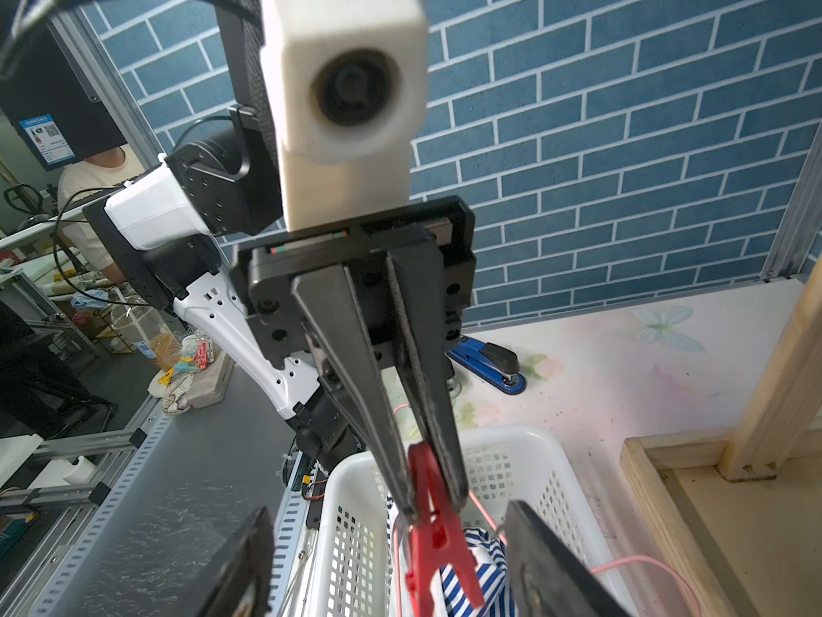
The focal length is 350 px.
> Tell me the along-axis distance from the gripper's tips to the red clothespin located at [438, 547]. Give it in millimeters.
10 mm
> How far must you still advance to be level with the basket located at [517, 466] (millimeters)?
230 mm
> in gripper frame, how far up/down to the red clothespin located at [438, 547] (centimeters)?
2.8 cm down
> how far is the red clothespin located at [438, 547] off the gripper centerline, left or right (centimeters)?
1.9 cm right
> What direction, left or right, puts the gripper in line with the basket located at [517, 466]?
right
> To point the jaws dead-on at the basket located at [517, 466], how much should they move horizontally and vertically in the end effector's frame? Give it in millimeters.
158 mm right; 235 mm down
